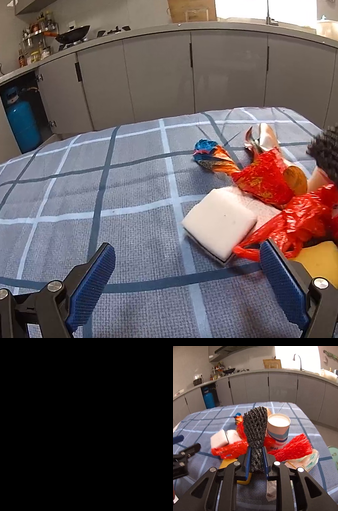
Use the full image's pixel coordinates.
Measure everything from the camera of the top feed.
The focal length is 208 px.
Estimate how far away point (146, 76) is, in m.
1.135
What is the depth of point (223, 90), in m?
1.107
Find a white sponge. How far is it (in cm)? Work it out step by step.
Pixel: (220, 224)
Edge pixels: (200, 245), (237, 201)
Apparent size = sqrt((237 - 200)^2 + (245 - 201)^2) = 57 px
True size: about 5.5 cm
Distance from the camera = focal length * true size / apparent size = 208 * 5.5 / 57 = 20.1 cm
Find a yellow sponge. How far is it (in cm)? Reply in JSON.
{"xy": [327, 261], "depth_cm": 14.7}
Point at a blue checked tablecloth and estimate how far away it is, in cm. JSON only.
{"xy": [121, 202], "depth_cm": 26.4}
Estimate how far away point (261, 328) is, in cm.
13.5
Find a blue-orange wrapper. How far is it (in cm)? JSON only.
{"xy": [211, 159], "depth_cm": 27.9}
